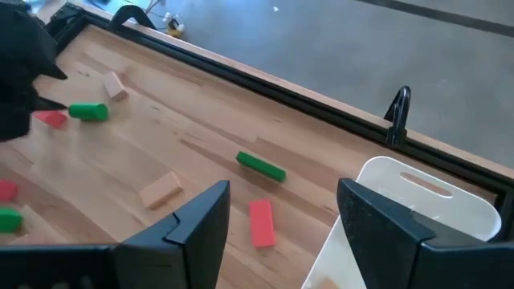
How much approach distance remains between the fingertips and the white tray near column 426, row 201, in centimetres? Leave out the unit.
18.4
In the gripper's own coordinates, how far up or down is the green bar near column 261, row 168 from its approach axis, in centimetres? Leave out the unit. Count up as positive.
-10.9
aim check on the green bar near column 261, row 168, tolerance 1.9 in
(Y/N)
N
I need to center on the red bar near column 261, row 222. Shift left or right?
left
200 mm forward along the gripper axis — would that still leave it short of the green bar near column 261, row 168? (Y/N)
Y
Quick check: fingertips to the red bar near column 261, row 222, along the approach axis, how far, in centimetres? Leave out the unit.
20.4
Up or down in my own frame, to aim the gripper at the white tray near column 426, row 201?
down
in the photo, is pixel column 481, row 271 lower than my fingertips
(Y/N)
Y
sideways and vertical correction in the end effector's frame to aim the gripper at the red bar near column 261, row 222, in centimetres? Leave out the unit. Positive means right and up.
-1.3, -17.1
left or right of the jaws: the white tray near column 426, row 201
right
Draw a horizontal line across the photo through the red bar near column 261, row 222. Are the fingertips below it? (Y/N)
N
